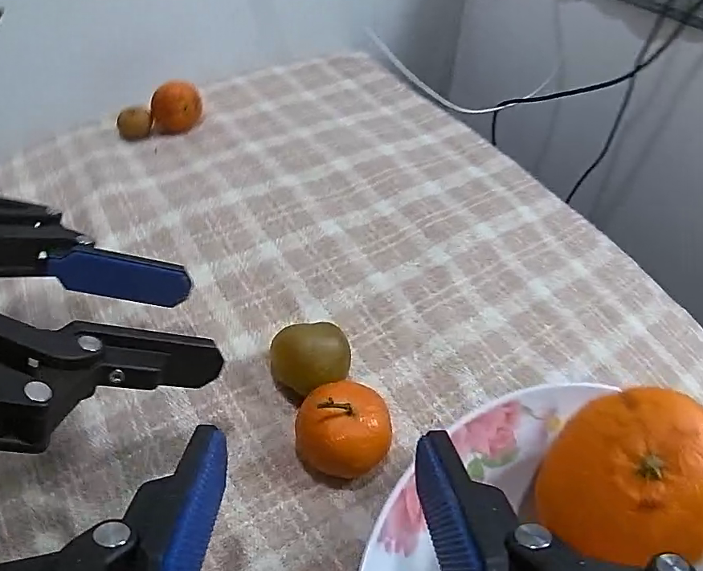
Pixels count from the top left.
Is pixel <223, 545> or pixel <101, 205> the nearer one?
pixel <223, 545>

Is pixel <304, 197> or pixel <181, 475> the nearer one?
pixel <181, 475>

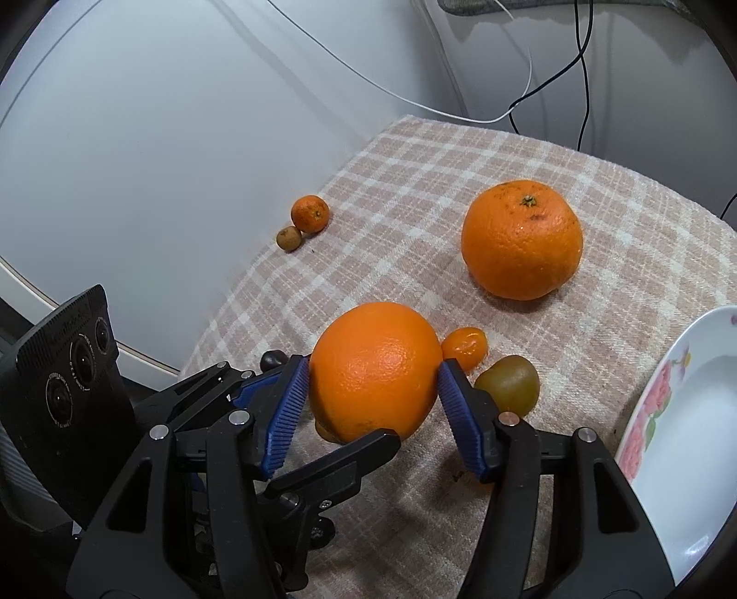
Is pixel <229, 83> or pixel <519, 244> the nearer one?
pixel <519, 244>

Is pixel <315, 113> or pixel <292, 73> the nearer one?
pixel <292, 73>

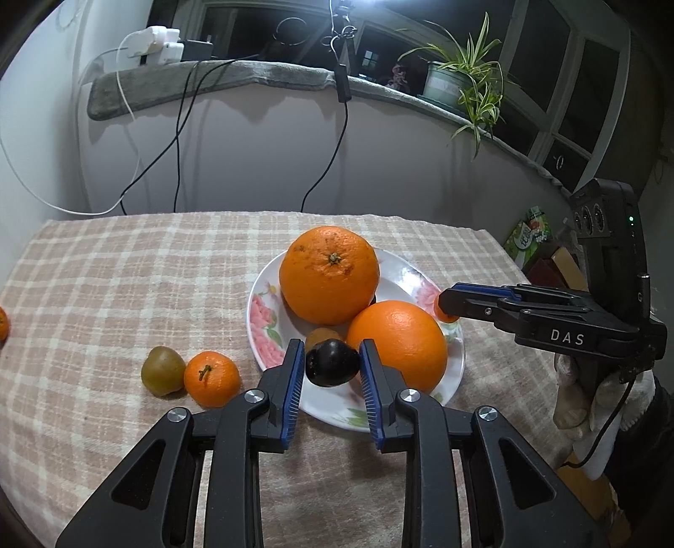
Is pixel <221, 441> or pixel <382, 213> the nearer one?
pixel <221, 441>

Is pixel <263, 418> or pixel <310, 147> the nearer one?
pixel <263, 418>

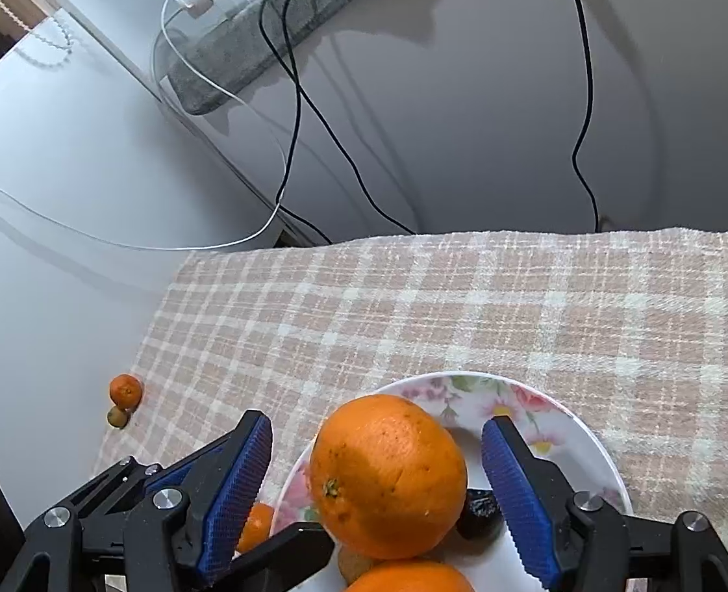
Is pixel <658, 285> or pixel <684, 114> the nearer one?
pixel <658, 285>

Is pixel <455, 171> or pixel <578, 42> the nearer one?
pixel <578, 42>

